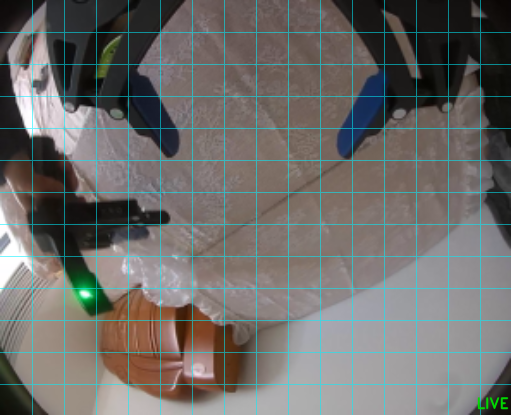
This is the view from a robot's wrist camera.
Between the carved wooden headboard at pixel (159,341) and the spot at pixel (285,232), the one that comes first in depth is the spot at pixel (285,232).
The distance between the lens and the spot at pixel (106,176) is 243 mm.
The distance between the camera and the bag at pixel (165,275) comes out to 263 mm.
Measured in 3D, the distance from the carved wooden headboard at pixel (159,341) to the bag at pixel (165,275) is 435 mm.
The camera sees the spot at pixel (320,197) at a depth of 246 mm.
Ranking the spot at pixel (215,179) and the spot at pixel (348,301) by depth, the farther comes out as the spot at pixel (348,301).
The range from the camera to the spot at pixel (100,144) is 214 mm.
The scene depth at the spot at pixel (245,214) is 265 mm.
